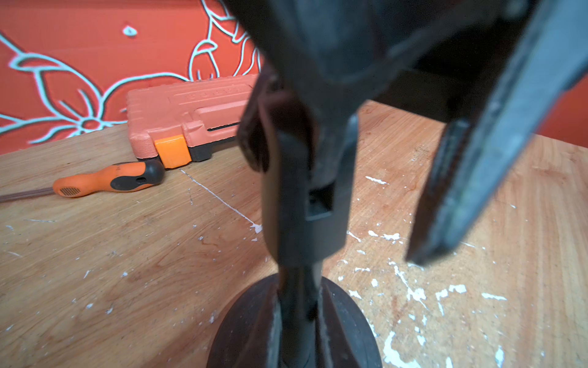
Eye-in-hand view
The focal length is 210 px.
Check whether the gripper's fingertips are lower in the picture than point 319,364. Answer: nope
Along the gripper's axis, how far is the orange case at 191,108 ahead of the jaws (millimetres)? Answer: 264 mm
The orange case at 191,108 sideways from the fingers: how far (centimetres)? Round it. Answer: 16 cm to the left
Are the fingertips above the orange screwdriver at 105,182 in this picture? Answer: nope
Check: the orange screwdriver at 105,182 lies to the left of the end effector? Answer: yep
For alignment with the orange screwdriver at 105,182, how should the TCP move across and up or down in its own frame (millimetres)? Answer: 225 mm to the left, 24 mm down
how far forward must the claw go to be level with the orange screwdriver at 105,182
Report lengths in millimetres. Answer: 151 mm
